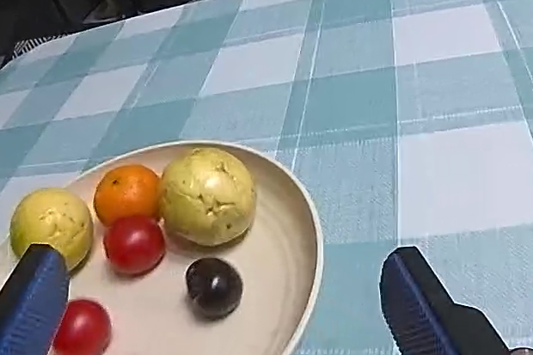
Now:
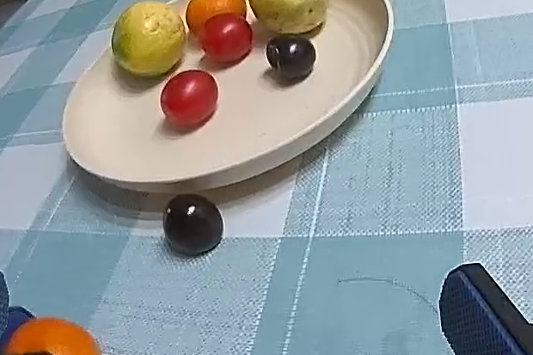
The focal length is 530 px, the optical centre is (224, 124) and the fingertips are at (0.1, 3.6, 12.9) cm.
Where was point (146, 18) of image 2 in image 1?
[43, 217]
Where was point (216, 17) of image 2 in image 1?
[123, 218]
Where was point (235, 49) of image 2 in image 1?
[143, 259]
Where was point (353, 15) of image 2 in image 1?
[281, 218]
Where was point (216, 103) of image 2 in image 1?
[113, 344]
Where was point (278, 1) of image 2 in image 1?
[189, 219]
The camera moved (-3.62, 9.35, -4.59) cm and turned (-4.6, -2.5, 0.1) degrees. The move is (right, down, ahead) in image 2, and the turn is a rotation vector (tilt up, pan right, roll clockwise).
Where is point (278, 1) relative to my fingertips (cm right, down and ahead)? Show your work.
Same point in image 1: (189, 219)
Lens distortion: small
With the camera's turn undone = (189, 219) rotated by (4.6, 2.5, -0.1) degrees = (213, 176)
Parallax in y = 176 - 1 = 175 px
Pixels from centre = 176 - 124 = 52 px
Depth = (focal length * move down - pixels from centre * move ahead) / parallax = (530 * 9.35 - 52 * (-4.59)) / 175 = (4955.5 - (-238.68)) / 175 = 5194.18 / 175 = 29.7 cm
Right of the camera ~ 3.1 cm
Down from the camera ~ -7.1 cm
From the fingertips = (right, down, depth) - fingertips = (3.1, -7.1, 29.7) - (0.1, 3.6, 12.9) = (3.0, -10.7, 16.8) cm
Is that point where the fingertips would close? no
